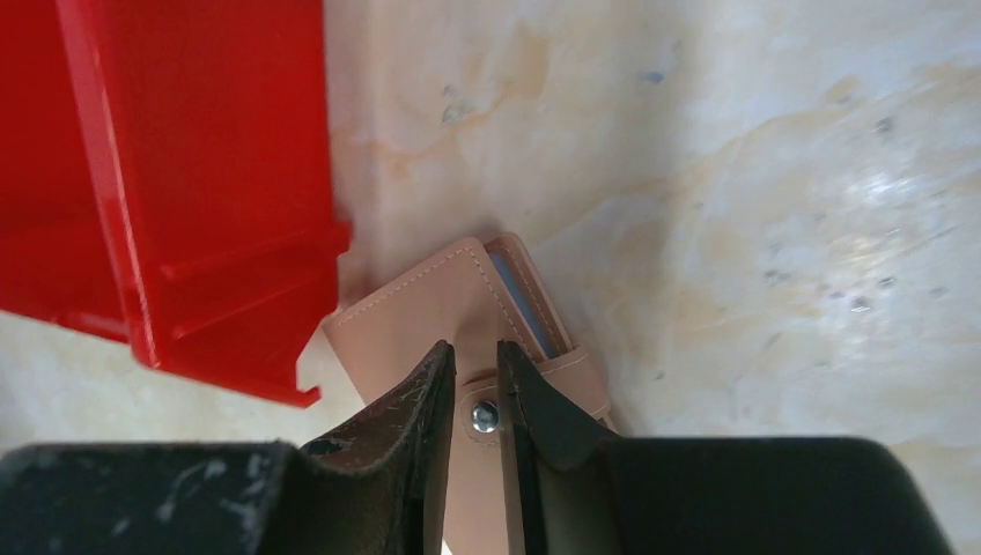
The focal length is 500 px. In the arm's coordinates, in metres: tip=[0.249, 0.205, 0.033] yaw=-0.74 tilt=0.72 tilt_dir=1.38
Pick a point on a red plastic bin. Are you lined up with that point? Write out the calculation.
Red plastic bin: pixel (175, 239)
Where the gripper would land, going straight down: (488, 340)
Gap right in the picture: about -0.056 m
Gap up in the picture: about 0.037 m
Picture right, in the arm's axes = (cos(yaw), sin(yaw)) = (cos(-0.74), sin(-0.74)) = (0.738, -0.674)
Picture up, in the arm's axes = (-sin(yaw), cos(yaw)) = (0.674, 0.738)
Move = gap right * picture right + gap up * picture up = -0.056 * (0.738, -0.674) + 0.037 * (0.674, 0.738) = (-0.016, 0.065) m
New position = tip + move = (0.249, 0.205) + (-0.016, 0.065) = (0.233, 0.270) m
Length of the move = sqrt((-0.016)^2 + 0.065^2) = 0.067 m
Lined up (within 0.02 m)? 0.067 >= 0.02, so no
